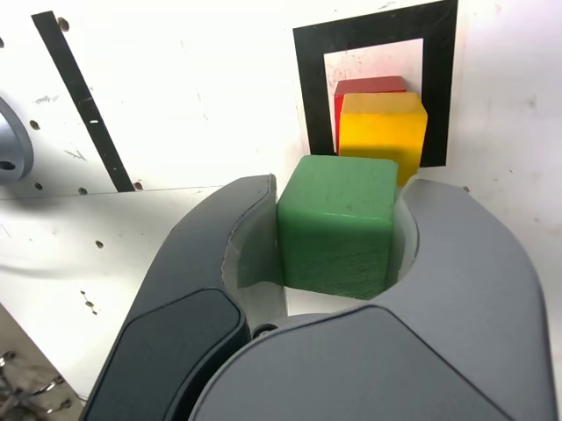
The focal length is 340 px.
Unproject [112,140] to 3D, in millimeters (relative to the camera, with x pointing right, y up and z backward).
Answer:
(-143, 61, -295)

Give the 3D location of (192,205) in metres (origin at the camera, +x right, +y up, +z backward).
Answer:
(-0.079, 0.005, -0.317)

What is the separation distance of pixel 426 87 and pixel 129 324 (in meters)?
0.23

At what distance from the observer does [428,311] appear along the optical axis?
6.2 cm

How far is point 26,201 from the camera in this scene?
0.36 meters

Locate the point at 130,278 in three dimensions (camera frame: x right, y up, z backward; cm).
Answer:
(-17.0, -7.8, -39.3)

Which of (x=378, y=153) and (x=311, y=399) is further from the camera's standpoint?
(x=378, y=153)

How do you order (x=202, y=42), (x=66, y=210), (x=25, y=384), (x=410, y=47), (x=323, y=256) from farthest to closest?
(x=25, y=384) > (x=66, y=210) > (x=202, y=42) > (x=410, y=47) > (x=323, y=256)

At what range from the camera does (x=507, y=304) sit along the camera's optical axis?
2.47 inches

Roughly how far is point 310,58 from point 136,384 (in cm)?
21.9

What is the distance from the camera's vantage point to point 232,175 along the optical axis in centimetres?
29.0

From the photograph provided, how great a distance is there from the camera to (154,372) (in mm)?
61

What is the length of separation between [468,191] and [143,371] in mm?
259

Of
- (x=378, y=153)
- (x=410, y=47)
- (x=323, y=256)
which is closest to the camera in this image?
(x=323, y=256)

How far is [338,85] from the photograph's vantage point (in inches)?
8.66

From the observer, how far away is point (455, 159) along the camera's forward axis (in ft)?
0.80

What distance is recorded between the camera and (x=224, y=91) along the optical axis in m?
0.25

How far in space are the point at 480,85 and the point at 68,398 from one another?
116.44 inches

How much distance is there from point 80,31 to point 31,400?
10.038 feet

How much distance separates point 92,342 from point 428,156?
1.657 feet

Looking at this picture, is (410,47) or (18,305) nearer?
(410,47)

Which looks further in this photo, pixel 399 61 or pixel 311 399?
pixel 399 61

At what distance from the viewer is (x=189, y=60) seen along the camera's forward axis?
0.803ft
